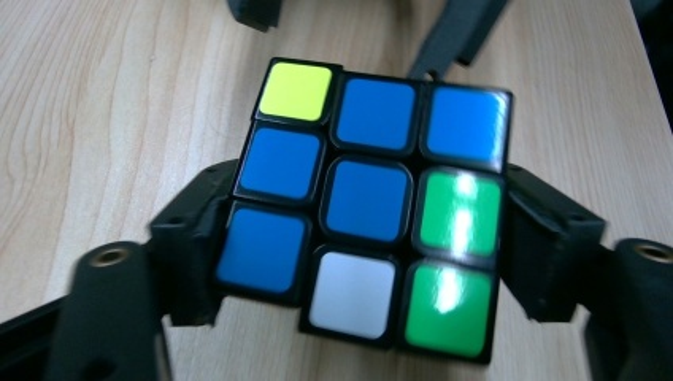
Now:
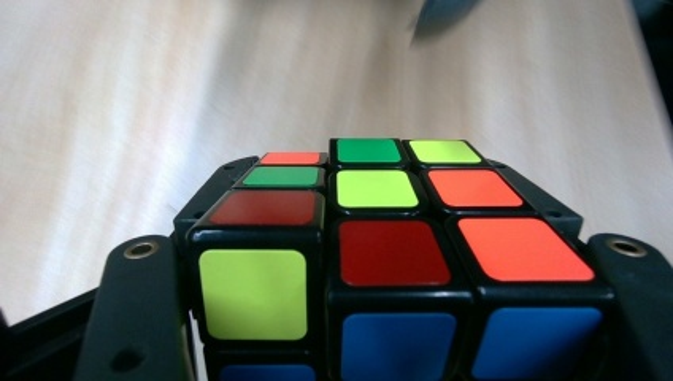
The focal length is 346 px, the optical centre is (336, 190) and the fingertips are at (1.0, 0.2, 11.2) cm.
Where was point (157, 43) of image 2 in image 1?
[156, 64]
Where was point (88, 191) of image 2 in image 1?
[88, 217]
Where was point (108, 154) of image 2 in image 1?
[108, 179]
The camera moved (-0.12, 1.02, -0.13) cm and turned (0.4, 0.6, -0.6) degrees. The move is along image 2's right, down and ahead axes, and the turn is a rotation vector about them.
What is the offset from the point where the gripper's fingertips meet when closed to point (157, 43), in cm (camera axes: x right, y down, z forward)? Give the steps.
In image 1: (156, 64)
Lens distortion: small
Without the rotation = (156, 64) rotated by (-0.4, -0.6, 0.6) degrees = (153, 64)
Parallax in y = 64 - 43 = 21 px
Pixels from centre = 64 - 190 = -126 px
Depth = (focal length · move down - pixels from centre · move ahead) / parallax = (346 · 1.02 - (-126) · (-0.13)) / 21 = (352.92 - 16.38) / 21 = 336.54 / 21 = 16.0 cm
Right of the camera ≈ -8.4 cm
Down from the camera ≈ -6.9 cm
From the fingertips = (right, down, depth) - fingertips = (-8.4, -6.9, 16.0) - (1.0, 0.2, 11.2) = (-9.4, -7.1, 4.8) cm
Between the fingers? no
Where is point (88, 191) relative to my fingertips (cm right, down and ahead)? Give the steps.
In image 1: (88, 217)
Lens distortion: small
Without the rotation = (88, 217) rotated by (-0.4, -0.6, 0.6) degrees = (82, 217)
Parallax in y = 217 - 191 = 26 px
Pixels from centre = 217 - 190 = 27 px
Depth = (focal length · move down - pixels from centre · move ahead) / parallax = (346 · 1.02 - 27 · (-0.13)) / 26 = (352.92 - (-3.51)) / 26 = 356.43 / 26 = 13.7 cm
Right of the camera ≈ -10.0 cm
Down from the camera ≈ 0.0 cm
From the fingertips = (right, down, depth) - fingertips = (-10.0, 0.0, 13.7) - (1.0, 0.2, 11.2) = (-11.0, -0.2, 2.5) cm
Between the fingers? no
